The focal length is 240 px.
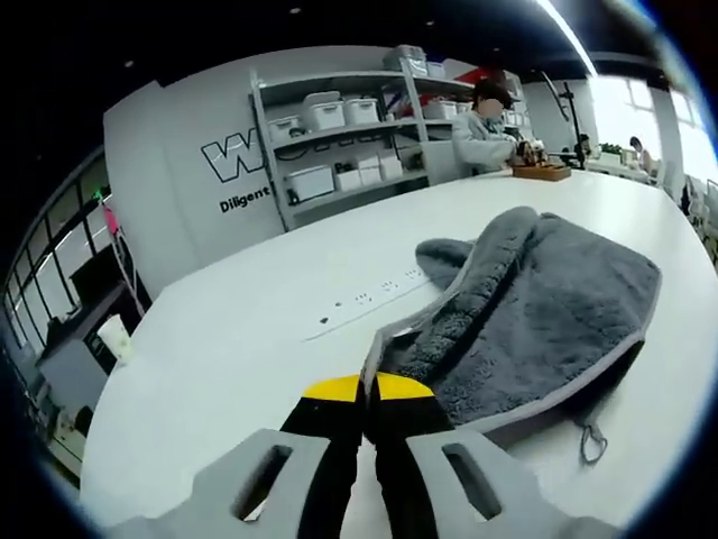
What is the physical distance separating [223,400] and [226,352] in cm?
9.0

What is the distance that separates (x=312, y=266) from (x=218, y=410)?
0.329 metres

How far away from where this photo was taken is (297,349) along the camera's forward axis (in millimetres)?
252

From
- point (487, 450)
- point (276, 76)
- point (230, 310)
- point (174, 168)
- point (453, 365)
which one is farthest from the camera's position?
point (276, 76)

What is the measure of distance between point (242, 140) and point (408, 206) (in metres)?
2.082

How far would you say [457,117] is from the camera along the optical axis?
1.139 metres

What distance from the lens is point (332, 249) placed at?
0.526 meters

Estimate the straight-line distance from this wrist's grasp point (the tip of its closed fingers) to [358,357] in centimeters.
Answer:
10.5

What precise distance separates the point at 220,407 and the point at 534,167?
4.441 ft

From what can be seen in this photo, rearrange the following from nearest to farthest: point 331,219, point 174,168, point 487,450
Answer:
point 487,450 < point 331,219 < point 174,168

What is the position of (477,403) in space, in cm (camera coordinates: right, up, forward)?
(7.0, -8.2, 11.8)

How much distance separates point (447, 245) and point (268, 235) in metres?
2.296

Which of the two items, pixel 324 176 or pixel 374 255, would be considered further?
pixel 324 176

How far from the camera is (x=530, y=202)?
543 millimetres

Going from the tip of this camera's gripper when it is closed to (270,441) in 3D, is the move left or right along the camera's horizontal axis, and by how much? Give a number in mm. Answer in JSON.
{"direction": "left", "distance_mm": 26}

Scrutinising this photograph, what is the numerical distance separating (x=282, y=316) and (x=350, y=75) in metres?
2.217

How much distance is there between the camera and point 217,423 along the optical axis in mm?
163

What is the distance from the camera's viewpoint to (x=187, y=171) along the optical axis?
1710 millimetres

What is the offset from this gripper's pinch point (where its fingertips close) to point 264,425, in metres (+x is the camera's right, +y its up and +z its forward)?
(-0.085, -0.086, 0.039)

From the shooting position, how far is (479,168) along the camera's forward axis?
1.188 meters

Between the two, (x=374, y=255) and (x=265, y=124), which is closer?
(x=374, y=255)

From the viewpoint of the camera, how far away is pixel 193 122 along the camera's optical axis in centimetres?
157.2

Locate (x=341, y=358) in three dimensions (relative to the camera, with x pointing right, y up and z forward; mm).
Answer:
(-22, -89, 226)

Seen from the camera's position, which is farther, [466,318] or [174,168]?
[174,168]

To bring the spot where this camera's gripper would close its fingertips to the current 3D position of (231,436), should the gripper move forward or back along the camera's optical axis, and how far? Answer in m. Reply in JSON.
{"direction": "forward", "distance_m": 0.027}

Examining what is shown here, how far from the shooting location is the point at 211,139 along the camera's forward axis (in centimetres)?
174.1

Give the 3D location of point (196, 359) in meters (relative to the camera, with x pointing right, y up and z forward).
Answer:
(-0.238, -0.129, 0.261)
